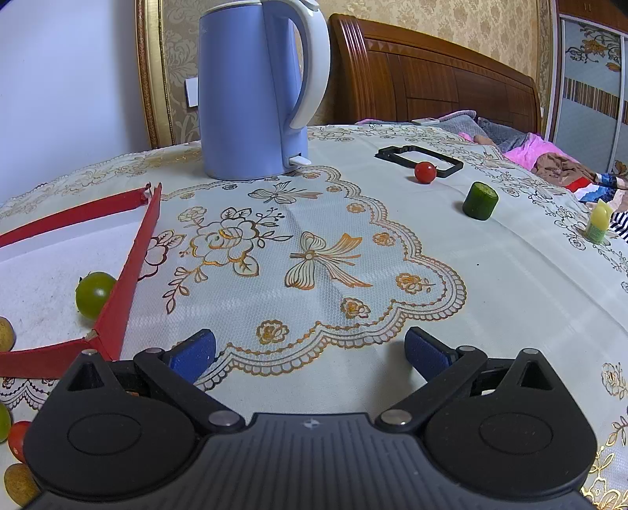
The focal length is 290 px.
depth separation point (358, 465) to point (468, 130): 37 inches
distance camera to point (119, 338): 6 inches
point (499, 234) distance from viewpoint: 9 inches
